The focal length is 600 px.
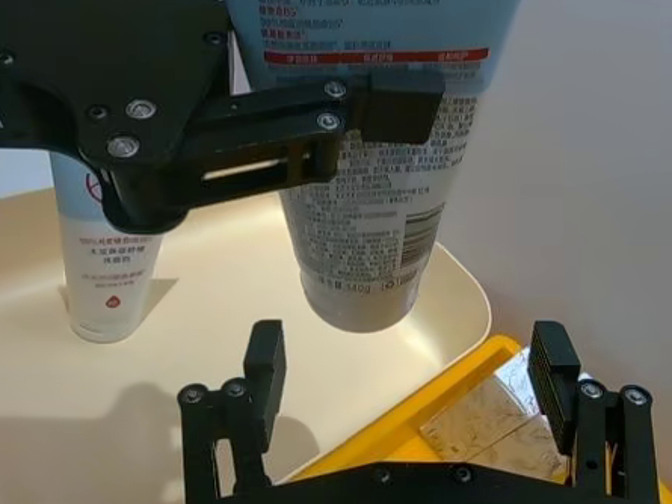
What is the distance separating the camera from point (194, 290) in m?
0.474

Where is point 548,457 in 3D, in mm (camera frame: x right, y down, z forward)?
(128, 124, 355)

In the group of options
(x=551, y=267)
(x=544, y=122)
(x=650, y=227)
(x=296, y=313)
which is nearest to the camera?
(x=650, y=227)

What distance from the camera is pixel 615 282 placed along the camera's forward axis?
1.241 ft

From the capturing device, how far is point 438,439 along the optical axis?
1.387 feet

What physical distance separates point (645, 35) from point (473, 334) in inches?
9.40

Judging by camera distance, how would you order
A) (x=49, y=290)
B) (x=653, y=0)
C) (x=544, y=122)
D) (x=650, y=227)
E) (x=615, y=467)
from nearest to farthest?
1. (x=615, y=467)
2. (x=653, y=0)
3. (x=650, y=227)
4. (x=544, y=122)
5. (x=49, y=290)

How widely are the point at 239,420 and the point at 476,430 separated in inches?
11.12

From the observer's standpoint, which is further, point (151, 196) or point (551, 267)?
point (551, 267)

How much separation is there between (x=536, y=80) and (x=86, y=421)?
0.360m

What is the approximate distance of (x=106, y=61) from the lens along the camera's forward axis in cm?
11.8

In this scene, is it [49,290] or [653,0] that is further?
[49,290]

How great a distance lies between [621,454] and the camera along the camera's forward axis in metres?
0.132

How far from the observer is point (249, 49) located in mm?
126

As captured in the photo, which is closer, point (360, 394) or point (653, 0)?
point (653, 0)

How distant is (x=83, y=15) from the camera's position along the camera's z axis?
4.87 inches

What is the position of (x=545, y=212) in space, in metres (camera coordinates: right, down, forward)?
(0.145, -0.028, 0.401)

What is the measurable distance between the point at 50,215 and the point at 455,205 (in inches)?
11.49

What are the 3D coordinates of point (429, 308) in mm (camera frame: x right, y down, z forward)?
(79, 47, 500)

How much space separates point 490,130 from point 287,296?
0.211m

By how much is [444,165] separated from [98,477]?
0.313 metres

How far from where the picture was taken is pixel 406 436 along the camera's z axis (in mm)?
412

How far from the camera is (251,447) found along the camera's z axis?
5.58 inches
